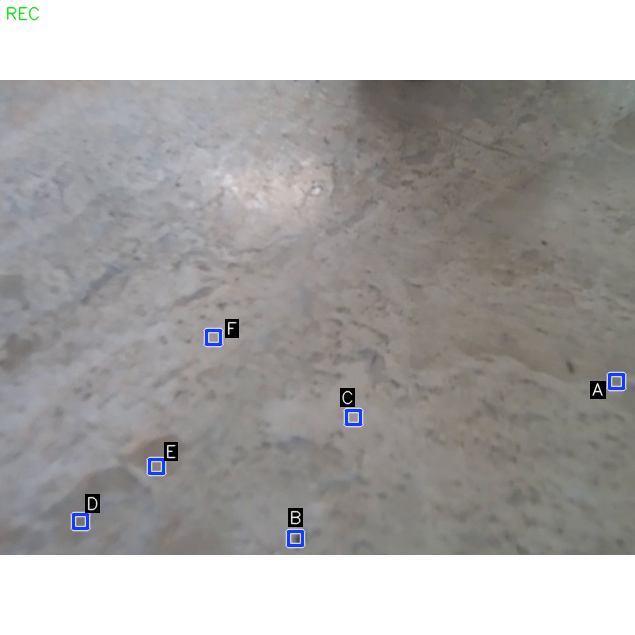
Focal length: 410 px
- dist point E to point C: 3.3 cm
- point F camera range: 8.2 cm
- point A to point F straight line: 7.1 cm
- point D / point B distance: 3.4 cm
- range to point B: 6.9 cm
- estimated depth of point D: 7.9 cm
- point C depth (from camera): 7.1 cm
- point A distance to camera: 6.1 cm
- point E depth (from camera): 7.8 cm
